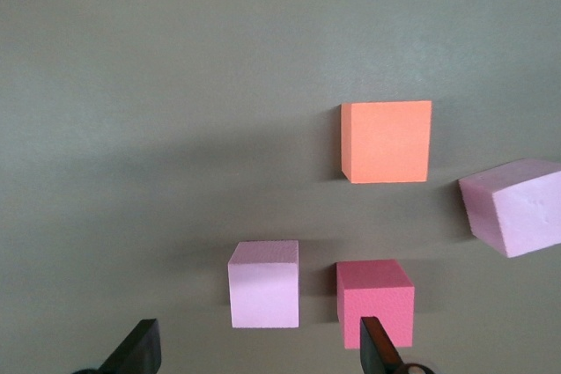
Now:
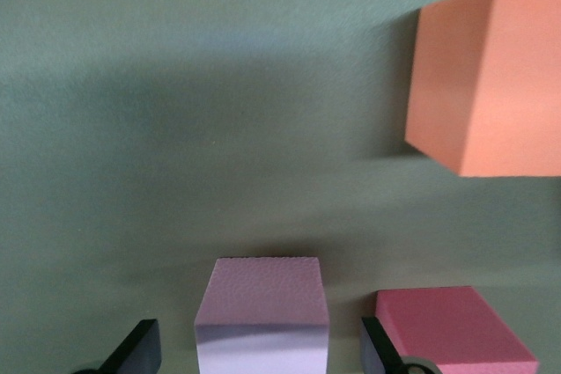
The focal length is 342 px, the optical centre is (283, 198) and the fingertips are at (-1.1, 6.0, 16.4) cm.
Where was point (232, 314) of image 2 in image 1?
[247, 260]
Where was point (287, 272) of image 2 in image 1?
[279, 246]
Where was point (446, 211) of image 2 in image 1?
[371, 210]
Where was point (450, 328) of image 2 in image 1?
[372, 276]
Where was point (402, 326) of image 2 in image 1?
[345, 276]
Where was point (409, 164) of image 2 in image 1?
[345, 182]
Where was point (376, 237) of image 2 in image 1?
[332, 227]
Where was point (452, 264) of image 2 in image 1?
[380, 244]
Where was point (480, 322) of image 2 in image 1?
[391, 273]
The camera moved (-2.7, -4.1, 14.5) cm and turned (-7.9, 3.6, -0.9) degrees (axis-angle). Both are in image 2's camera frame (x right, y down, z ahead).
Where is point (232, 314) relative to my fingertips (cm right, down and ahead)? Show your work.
Same point in image 1: (247, 260)
Lens distortion: small
With the camera's turn undone = (247, 260) rotated by (7.9, -3.6, 0.9) degrees = (225, 212)
Shift in y = 212 − 314 = -102 px
Pixels from centre = 212 − 198 = 14 px
Depth = (focal length × move down − pixels from centre × move ahead) ÷ shift = (342 × (-4.1) − 14 × 14.5) ÷ (-102) = (-1402.2 − 203) ÷ (-102) = -1605.2 ÷ (-102) = 15.7 cm
Right of the camera = (x − centre x) × depth ÷ focal length = (232 − 283) × 15.7 ÷ 342 = -2.3 cm
Down from the camera = (y − centre y) × depth ÷ focal length = (314 − 198) × 15.7 ÷ 342 = 5.3 cm
From the fingertips = (right, down, depth) − fingertips = (-2.3, 5.3, 15.7) − (-1.1, 6.0, 16.4) = (-1.2, -0.7, -0.7) cm
Would the fingertips close on that exact spot? yes
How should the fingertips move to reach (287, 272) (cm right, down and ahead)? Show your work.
Same point in image 1: (279, 246)
Lens distortion: small
With the camera's turn undone = (279, 246) rotated by (7.9, -3.6, 0.9) degrees = (257, 198)
Shift in y = 198 − 272 = -74 px
Pixels from centre = 198 − 198 = 0 px
Depth = (focal length × move down − pixels from centre × move ahead) ÷ shift = (342 × (-4.1) − 0 × 14.5) ÷ (-74) = (-1402.2 − 0) ÷ (-74) = -1402.2 ÷ (-74) = 18.9 cm
Right of the camera = (x − centre x) × depth ÷ focal length = (287 − 283) × 18.9 ÷ 342 = 0.2 cm
Down from the camera = (y − centre y) × depth ÷ focal length = (272 − 198) × 18.9 ÷ 342 = 4.1 cm
From the fingertips = (right, down, depth) − fingertips = (0.2, 4.1, 18.9) − (-1.1, 6.0, 16.4) = (1.3, -1.9, 2.5) cm
Would the fingertips close on that exact spot? no
